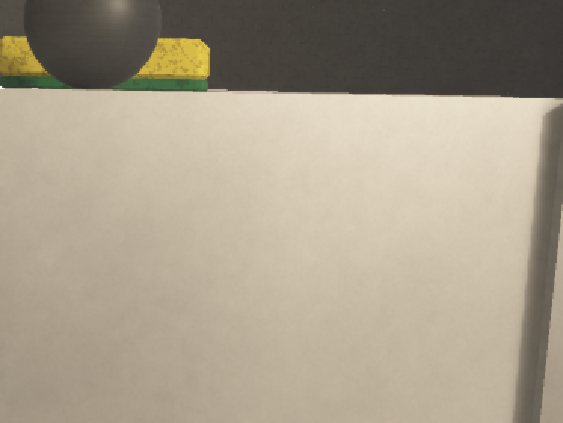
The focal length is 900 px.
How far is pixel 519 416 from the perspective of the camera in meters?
0.373

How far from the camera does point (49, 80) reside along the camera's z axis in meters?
0.433

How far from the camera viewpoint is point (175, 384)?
0.325 m

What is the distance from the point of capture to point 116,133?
0.305 metres

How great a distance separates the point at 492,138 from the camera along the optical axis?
0.351m

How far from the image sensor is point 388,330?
13.75 inches

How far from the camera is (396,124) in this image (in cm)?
33.8

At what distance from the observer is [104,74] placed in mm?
354
